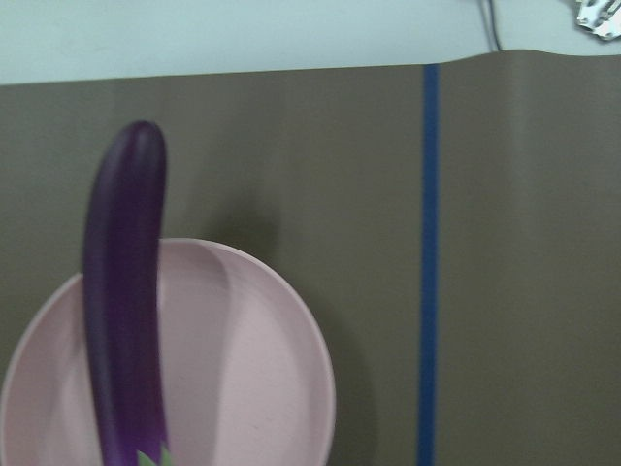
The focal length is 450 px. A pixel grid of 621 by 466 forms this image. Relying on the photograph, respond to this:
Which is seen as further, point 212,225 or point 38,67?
point 38,67

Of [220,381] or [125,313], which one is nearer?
[125,313]

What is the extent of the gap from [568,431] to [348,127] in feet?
0.757

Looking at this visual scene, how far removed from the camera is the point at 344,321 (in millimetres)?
287

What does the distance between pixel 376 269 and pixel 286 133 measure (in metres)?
0.114

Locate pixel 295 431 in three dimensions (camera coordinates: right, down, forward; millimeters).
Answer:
(-9, 118, 269)

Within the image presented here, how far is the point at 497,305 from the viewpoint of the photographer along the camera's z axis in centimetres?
27.7

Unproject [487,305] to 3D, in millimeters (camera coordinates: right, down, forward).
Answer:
(109, 43, 278)

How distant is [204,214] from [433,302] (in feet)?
0.538

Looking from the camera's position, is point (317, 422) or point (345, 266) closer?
point (317, 422)

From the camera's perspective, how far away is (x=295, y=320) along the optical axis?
271 millimetres

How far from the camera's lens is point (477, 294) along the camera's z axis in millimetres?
280

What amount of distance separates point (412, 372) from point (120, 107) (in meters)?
0.280

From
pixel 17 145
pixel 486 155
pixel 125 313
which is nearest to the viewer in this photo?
pixel 125 313

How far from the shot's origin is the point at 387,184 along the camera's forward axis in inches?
11.84

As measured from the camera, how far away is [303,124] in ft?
1.040

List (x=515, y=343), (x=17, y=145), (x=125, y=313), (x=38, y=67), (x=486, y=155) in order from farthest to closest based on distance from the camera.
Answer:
(x=38, y=67) > (x=17, y=145) > (x=486, y=155) > (x=515, y=343) > (x=125, y=313)

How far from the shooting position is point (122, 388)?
0.241m

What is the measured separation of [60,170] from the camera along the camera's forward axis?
33.4 centimetres

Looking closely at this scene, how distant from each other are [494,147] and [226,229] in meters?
0.187

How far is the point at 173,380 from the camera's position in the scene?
288 millimetres

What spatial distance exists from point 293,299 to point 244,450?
0.324 feet

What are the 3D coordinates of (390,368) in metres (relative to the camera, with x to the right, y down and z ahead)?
(0.049, 0.082, 0.278)
